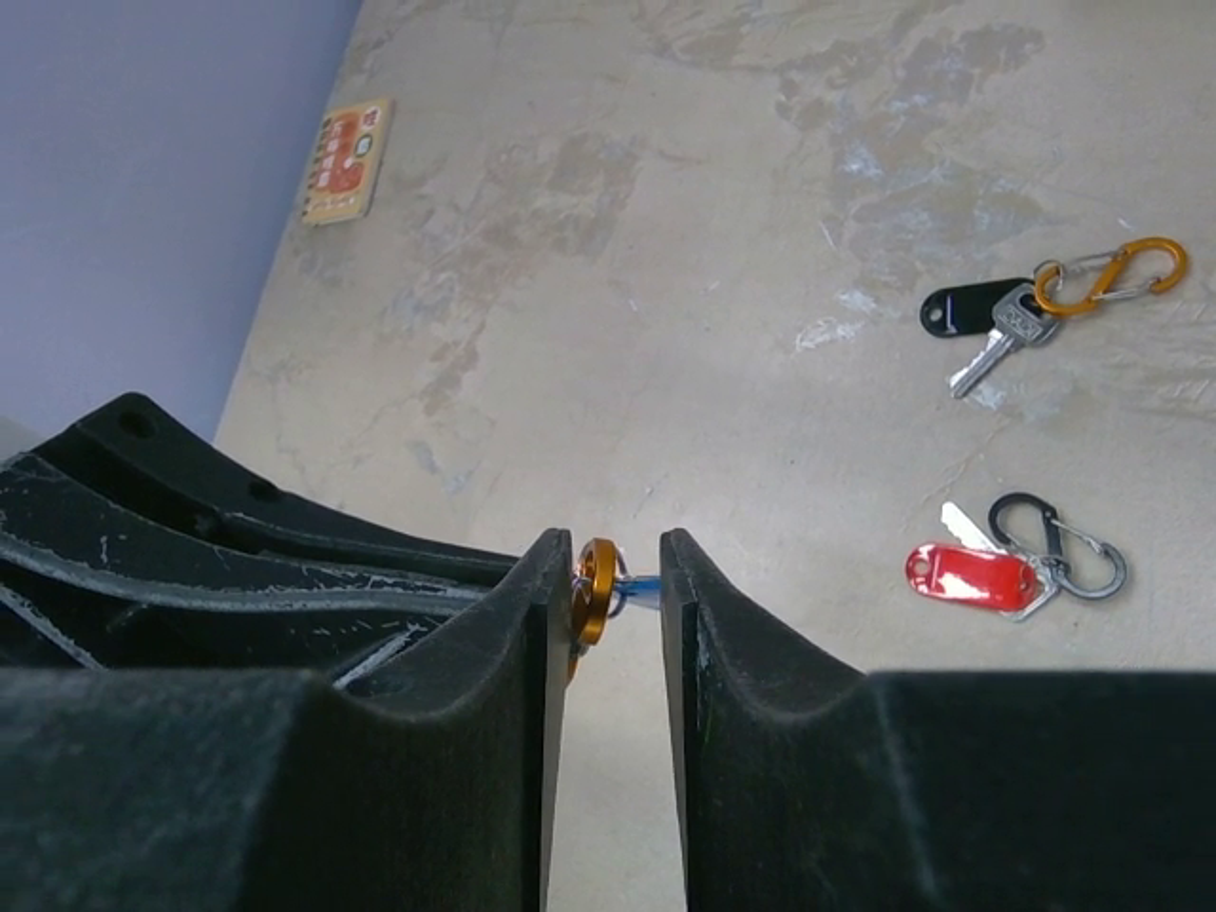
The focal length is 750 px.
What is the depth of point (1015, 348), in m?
0.305
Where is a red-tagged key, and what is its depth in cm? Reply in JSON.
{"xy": [990, 580], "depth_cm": 29.0}
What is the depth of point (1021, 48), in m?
0.332
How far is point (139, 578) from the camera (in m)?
0.144
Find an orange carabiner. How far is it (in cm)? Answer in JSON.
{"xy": [1049, 276], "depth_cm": 29.8}
